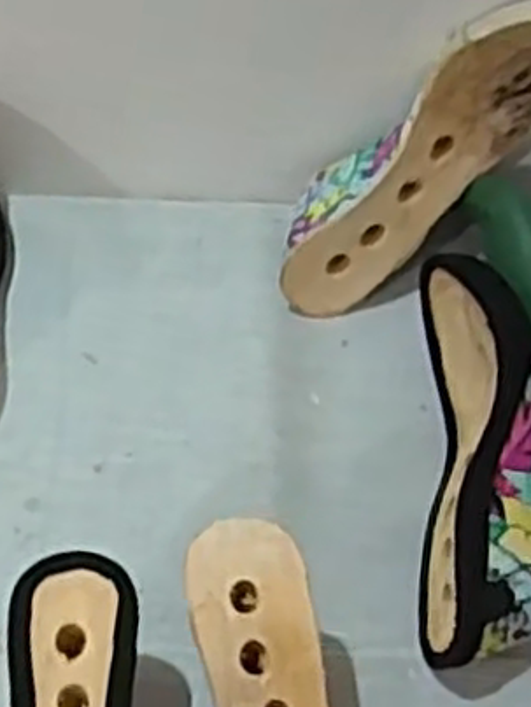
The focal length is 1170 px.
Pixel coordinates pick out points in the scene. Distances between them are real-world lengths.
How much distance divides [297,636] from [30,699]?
13.1 centimetres

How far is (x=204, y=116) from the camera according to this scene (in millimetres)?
768

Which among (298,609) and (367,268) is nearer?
(298,609)

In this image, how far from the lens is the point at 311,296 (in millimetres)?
770

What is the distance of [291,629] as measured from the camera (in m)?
0.558

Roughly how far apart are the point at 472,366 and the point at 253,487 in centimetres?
14.6

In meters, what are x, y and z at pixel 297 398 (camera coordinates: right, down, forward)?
(0.020, 0.029, 0.738)

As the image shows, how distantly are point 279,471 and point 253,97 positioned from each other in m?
0.244

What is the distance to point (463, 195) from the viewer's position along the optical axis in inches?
30.48

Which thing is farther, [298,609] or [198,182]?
[198,182]

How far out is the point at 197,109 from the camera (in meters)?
0.767

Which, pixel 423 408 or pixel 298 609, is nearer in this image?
pixel 298 609

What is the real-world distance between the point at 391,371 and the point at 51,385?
0.217 metres

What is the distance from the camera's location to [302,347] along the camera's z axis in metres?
0.765

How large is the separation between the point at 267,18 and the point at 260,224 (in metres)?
0.141

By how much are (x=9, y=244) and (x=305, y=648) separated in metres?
0.388

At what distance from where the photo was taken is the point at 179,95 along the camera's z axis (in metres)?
0.759

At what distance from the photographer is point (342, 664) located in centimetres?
63.1

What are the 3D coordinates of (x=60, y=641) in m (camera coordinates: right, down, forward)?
(-0.098, 0.138, 0.550)

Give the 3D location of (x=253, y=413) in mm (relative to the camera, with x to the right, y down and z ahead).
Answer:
(-8, 38, 727)

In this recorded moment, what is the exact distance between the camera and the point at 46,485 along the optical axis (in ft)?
2.295
